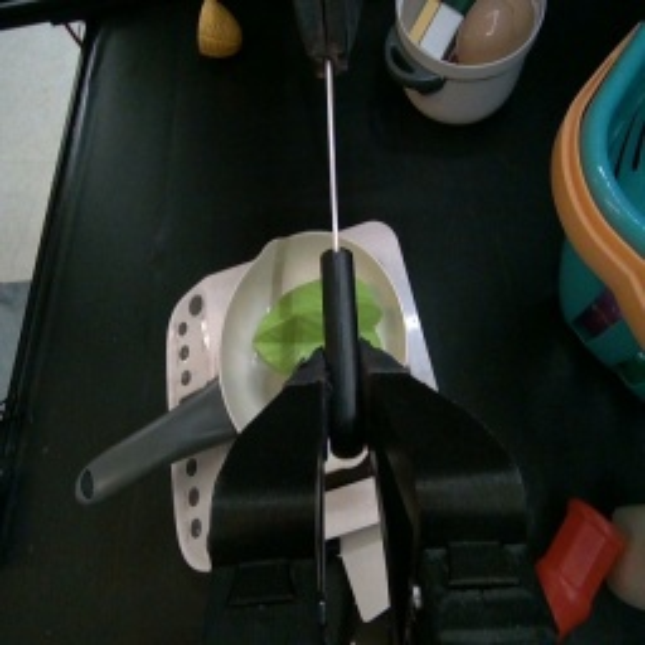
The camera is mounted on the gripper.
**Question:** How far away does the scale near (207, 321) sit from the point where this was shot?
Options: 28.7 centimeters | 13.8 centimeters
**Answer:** 28.7 centimeters

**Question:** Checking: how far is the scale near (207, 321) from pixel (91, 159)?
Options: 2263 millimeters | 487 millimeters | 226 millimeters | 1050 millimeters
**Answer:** 226 millimeters

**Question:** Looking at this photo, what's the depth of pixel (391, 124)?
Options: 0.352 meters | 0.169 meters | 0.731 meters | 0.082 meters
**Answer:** 0.352 meters

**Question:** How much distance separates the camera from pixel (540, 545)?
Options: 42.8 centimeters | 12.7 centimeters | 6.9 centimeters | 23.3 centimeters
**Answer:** 23.3 centimeters

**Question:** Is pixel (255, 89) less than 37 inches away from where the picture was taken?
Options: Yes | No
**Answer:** Yes

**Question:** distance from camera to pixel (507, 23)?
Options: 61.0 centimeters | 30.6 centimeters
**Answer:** 30.6 centimeters

